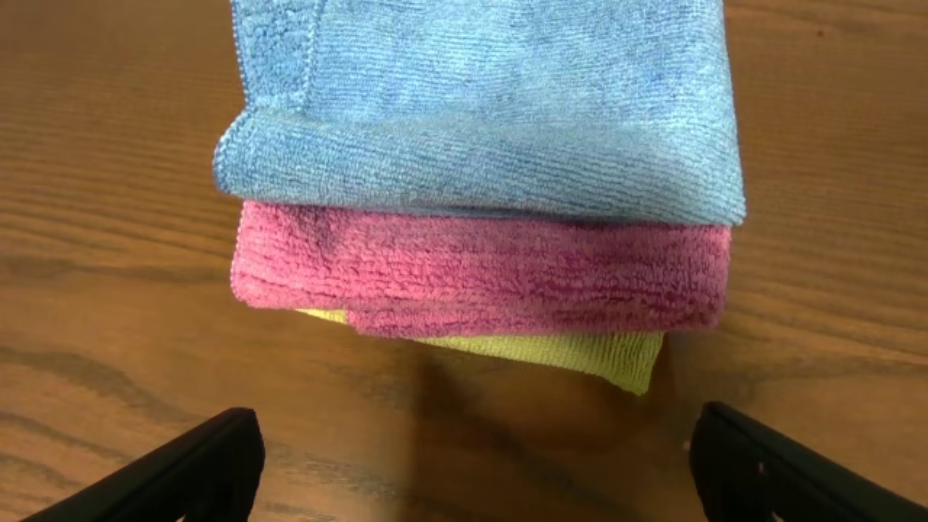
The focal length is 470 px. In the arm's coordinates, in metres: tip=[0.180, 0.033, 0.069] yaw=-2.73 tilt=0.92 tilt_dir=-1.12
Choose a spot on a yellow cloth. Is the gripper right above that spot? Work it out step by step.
Yellow cloth: at (614, 355)
Where the gripper would land: (475, 458)
Offset right in the picture ≈ 0.049 m
Offset up in the picture ≈ 0.032 m
Picture right, in the arm's axes = (cos(yaw), sin(yaw)) = (cos(-2.73), sin(-2.73)) = (-0.916, -0.400)
Picture up, in the arm's axes = (-sin(yaw), cos(yaw)) = (0.400, -0.916)
Move = offset right × picture right + offset up × picture up = 0.049 × (-0.916, -0.400) + 0.032 × (0.400, -0.916) = (-0.032, -0.049) m
New position = tip + move = (0.180, 0.033) + (-0.032, -0.049) = (0.148, -0.016) m
Distance to move = √((-0.032)² + (-0.049)²) = 0.059 m
Lined up (within 0.02 m)? 0.059 ≥ 0.02, so no
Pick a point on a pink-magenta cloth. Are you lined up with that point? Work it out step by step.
Pink-magenta cloth: at (427, 276)
Where the gripper would land: (475, 458)
Offset right in the picture ≈ -0.013 m
Offset up in the picture ≈ 0.048 m
Picture right, in the arm's axes = (cos(yaw), sin(yaw)) = (cos(-2.73), sin(-2.73)) = (-0.916, -0.400)
Picture up, in the arm's axes = (-sin(yaw), cos(yaw)) = (0.400, -0.916)
Move = offset right × picture right + offset up × picture up = -0.013 × (-0.916, -0.400) + 0.048 × (0.400, -0.916) = (0.031, -0.039) m
New position = tip + move = (0.180, 0.033) + (0.031, -0.039) = (0.211, -0.006) m
Distance to move = √(0.031² + (-0.039)²) = 0.050 m
Lined up (within 0.02 m)? 0.050 ≥ 0.02, so no
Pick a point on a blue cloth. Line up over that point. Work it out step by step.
Blue cloth: at (519, 108)
Where the gripper would land: (475, 458)
Offset right in the picture ≈ 0.015 m
Offset up in the picture ≈ 0.092 m
Picture right, in the arm's axes = (cos(yaw), sin(yaw)) = (cos(-2.73), sin(-2.73)) = (-0.916, -0.400)
Picture up, in the arm's axes = (-sin(yaw), cos(yaw)) = (0.400, -0.916)
Move = offset right × picture right + offset up × picture up = 0.015 × (-0.916, -0.400) + 0.092 × (0.400, -0.916) = (0.023, -0.090) m
New position = tip + move = (0.180, 0.033) + (0.023, -0.090) = (0.203, -0.057) m
Distance to move = √(0.023² + (-0.090)²) = 0.093 m
Lined up to begin with (within 0.02 m)? 0.093 ≥ 0.02, so no
